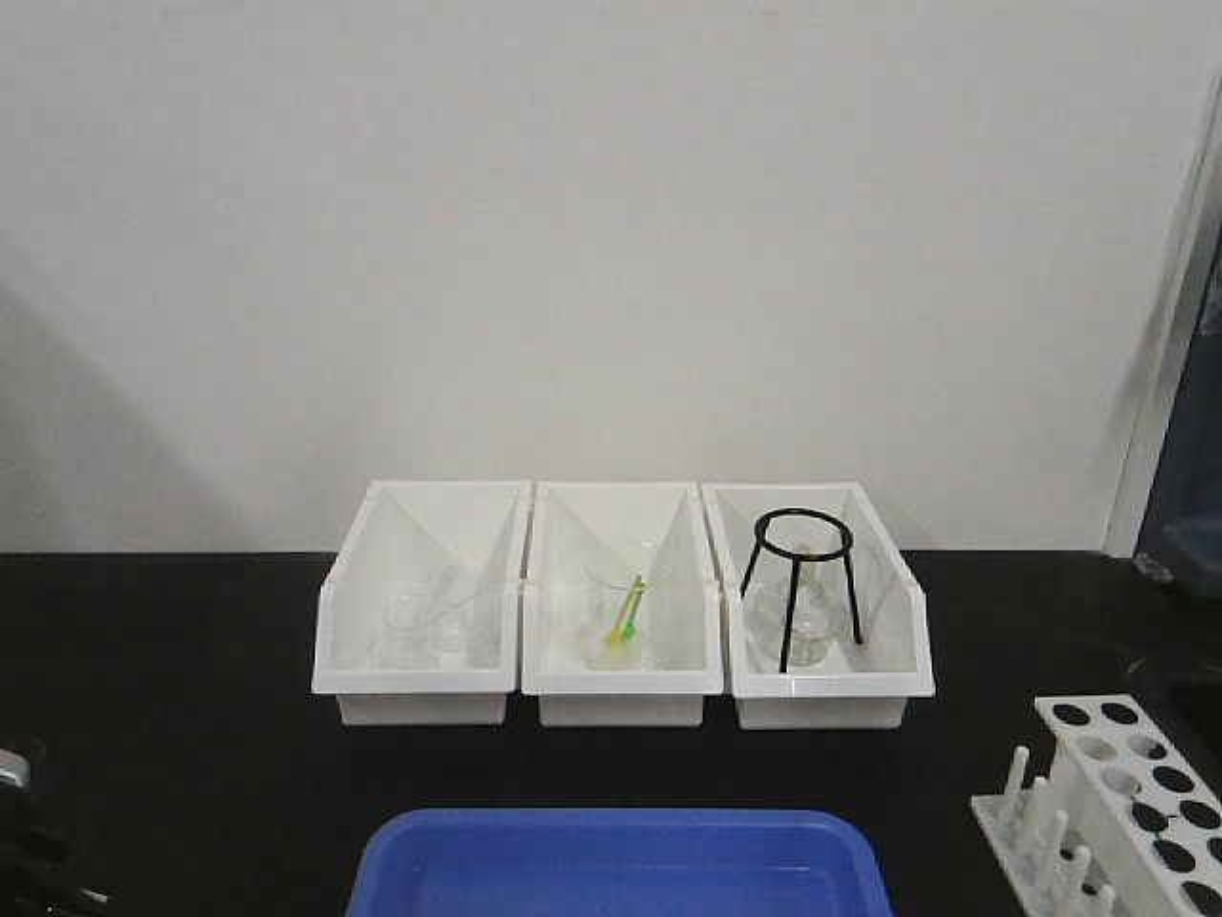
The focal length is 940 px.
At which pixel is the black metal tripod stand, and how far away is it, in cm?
(760, 532), 89.7 cm
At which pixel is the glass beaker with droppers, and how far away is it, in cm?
(623, 585), 92.2 cm
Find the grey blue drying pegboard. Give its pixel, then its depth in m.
(1182, 526), 0.956 m
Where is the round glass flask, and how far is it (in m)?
(812, 640), 0.837 m
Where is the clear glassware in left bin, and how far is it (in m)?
(421, 627), 0.857 m
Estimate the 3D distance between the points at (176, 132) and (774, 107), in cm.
52.8
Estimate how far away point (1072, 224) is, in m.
0.87
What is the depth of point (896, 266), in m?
0.88
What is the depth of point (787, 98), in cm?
82.2
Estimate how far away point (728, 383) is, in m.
0.93
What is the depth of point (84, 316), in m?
0.90
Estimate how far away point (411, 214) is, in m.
0.85
